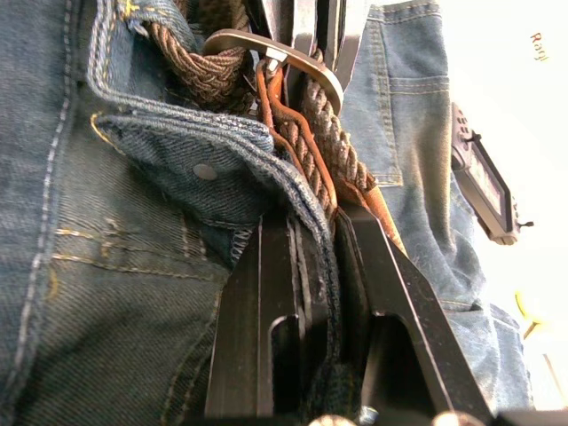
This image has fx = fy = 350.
**Question:** is the point at (223,294) more distant from the lens than the belt at pixel (324,133)
**Answer:** no

**Question:** is the point at (539,35) more distant from the lens than the point at (343,185)
**Answer:** yes

**Question:** is the buckle at pixel (267,44) more distant from the lens than the point at (36,336)
**Answer:** yes

**Question:** is the point at (527,90) more distant from the lens than the point at (206,91)
**Answer:** yes

**Question:** Quick one: depth of the point at (405,106)? Answer in centimeters.
**Answer:** approximately 29.3 centimeters

